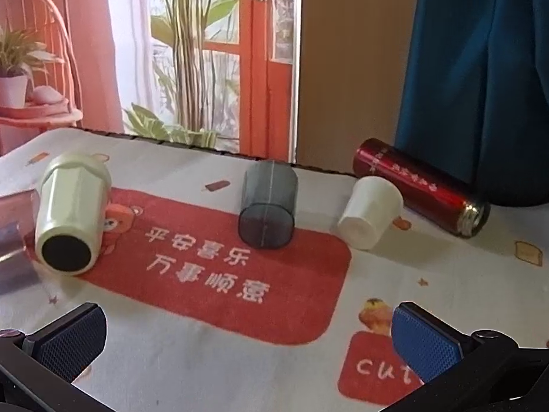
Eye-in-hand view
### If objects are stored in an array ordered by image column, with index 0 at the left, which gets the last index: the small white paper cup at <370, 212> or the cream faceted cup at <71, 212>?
the small white paper cup

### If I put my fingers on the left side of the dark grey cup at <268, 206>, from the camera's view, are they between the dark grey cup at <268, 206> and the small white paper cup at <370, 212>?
no

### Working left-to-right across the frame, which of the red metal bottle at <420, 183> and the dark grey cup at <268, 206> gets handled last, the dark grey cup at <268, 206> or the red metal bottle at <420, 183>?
the red metal bottle

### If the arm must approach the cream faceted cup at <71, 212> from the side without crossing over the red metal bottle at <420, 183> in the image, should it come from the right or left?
left

